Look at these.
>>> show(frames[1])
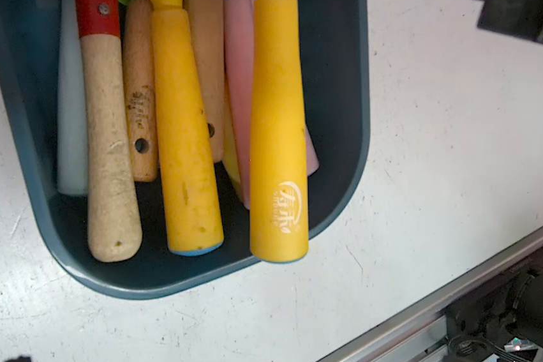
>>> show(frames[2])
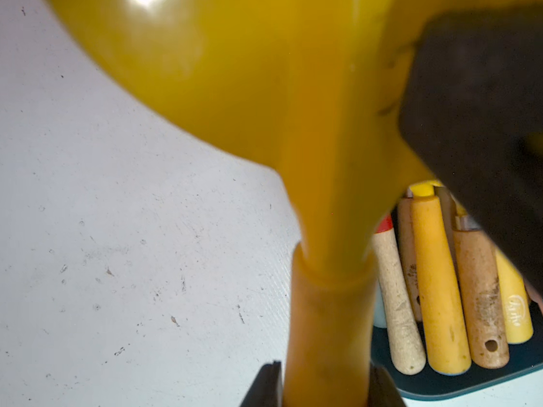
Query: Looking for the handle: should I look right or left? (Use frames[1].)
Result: left
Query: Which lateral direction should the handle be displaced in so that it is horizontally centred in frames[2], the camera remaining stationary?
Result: left
